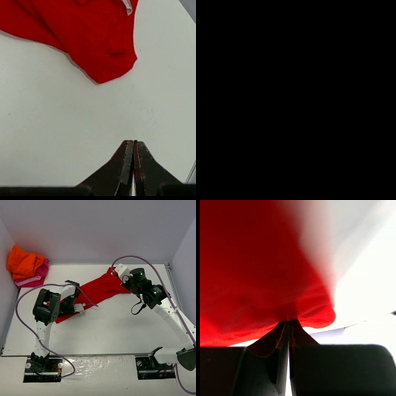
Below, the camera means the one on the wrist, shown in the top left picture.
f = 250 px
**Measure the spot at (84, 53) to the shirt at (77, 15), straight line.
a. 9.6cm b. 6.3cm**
b. 6.3cm

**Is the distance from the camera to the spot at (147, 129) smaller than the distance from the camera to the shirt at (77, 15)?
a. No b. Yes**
a. No

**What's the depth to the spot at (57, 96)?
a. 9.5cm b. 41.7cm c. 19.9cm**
b. 41.7cm

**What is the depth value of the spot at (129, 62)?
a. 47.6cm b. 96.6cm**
a. 47.6cm

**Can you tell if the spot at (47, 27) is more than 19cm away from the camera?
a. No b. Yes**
b. Yes

